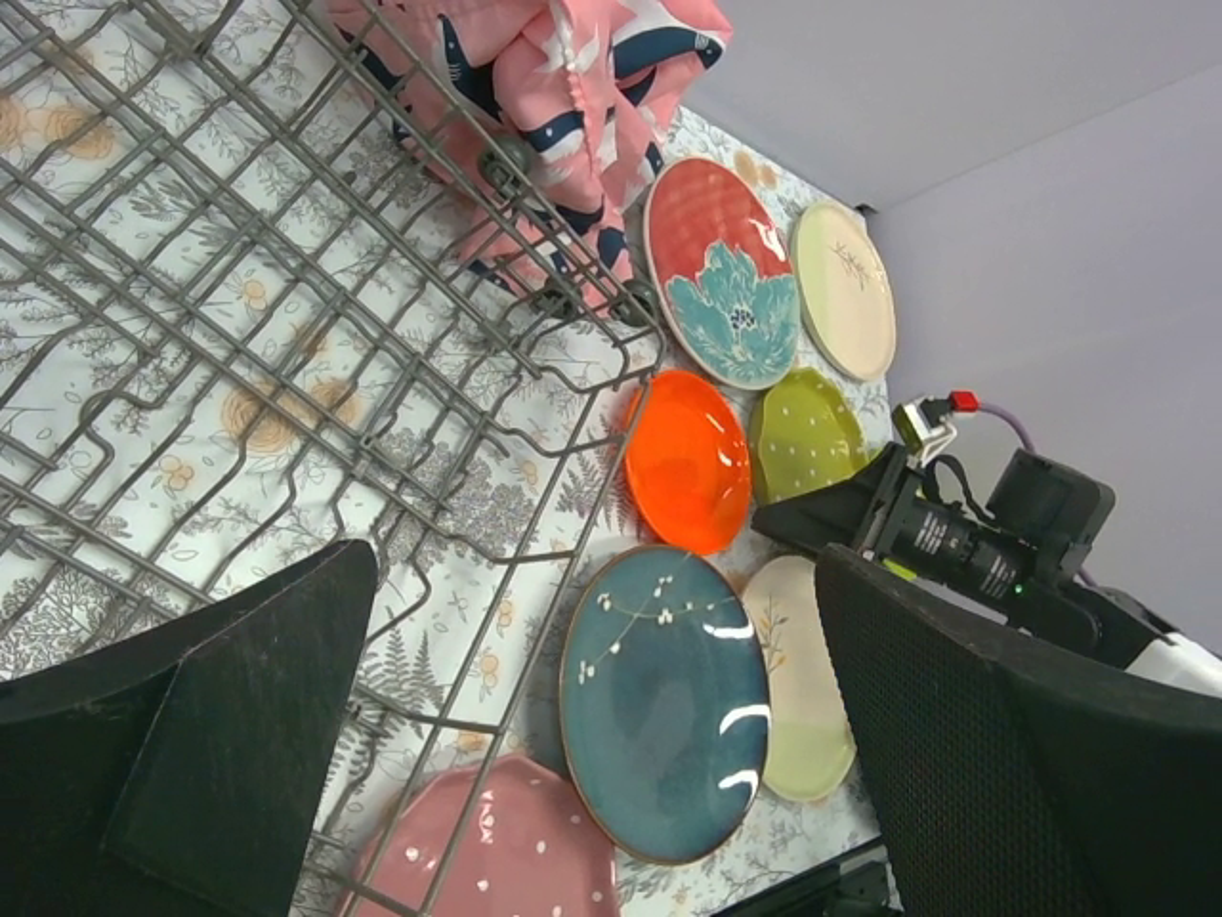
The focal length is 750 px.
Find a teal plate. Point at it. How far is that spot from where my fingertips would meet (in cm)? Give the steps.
Where the fingertips would meet: at (589, 556), depth ≈ 14.9 cm
Teal plate: at (663, 679), depth ≈ 54.7 cm
Ahead = object depth - fingertip depth = 54.7 - 14.9 = 39.8 cm
Right of the fingertips ≈ 5.1 cm
Down from the fingertips ≈ 13.8 cm
Total distance = √(ahead² + right² + down²) = √(39.8² + 5.1² + 13.8²) = 42.4 cm
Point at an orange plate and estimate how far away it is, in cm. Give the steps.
Position in the image: (690, 463)
Opposite edges: (688, 373), (688, 549)
Size in pixels = 549 - 373 = 176 px
Actual size ≈ 14.5 cm
Distance from the camera = focal length × actual size / size in pixels = 750 × 14.5 / 176 = 61.8 cm
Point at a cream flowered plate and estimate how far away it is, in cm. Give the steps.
Position in the image: (812, 749)
Opposite edges: (785, 556), (813, 799)
Size in pixels = √((813 - 785)² + (799 - 556)²) = 245 px
Actual size ≈ 21.3 cm
Distance from the camera = focal length × actual size / size in pixels = 750 × 21.3 / 245 = 65.2 cm
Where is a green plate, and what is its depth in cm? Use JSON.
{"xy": [808, 444], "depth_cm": 74.3}
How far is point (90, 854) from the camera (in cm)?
6.9
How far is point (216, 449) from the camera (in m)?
0.378
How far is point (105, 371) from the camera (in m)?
0.351
